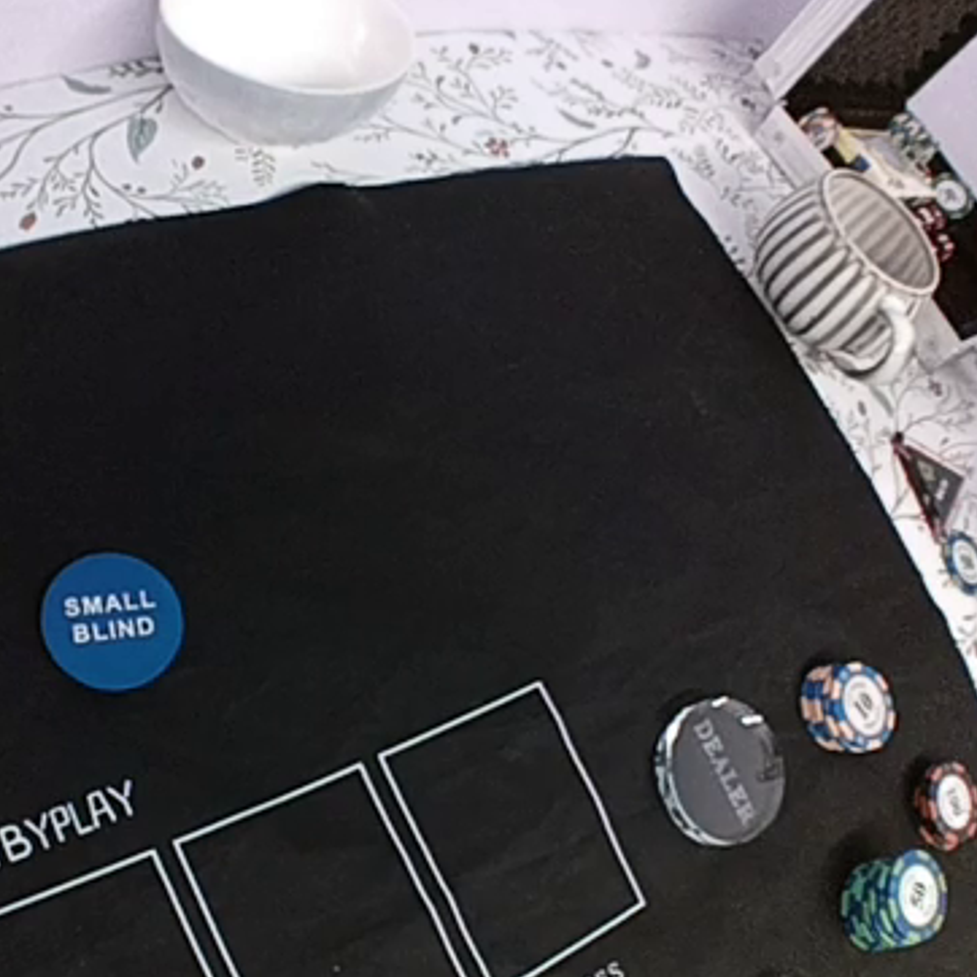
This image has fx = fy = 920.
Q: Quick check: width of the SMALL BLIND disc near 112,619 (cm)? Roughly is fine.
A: 5 centimetres.
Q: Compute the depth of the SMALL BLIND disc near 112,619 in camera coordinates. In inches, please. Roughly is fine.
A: 12 inches.
